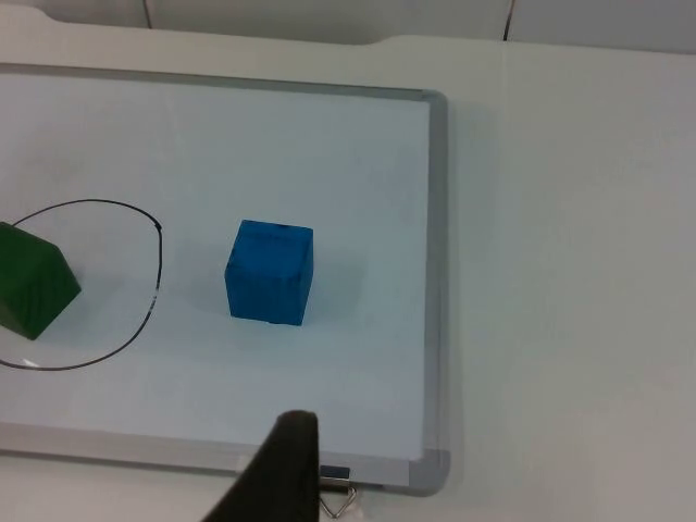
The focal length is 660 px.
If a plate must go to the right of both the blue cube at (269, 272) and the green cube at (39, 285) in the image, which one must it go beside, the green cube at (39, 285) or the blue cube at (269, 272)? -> the blue cube
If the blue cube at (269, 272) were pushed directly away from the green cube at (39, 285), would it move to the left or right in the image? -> right
